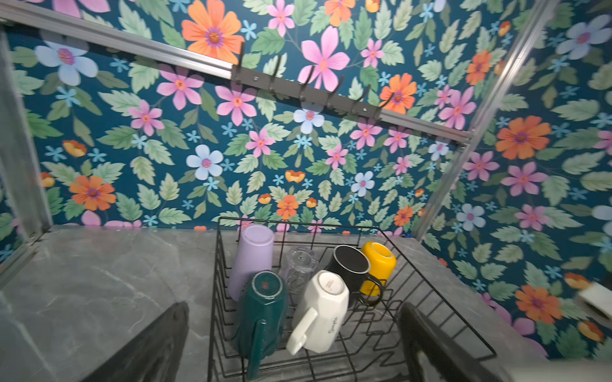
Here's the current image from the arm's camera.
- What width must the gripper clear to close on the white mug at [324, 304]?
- Approx. 3.1 in.
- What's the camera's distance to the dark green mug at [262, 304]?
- Approx. 11.9 in.
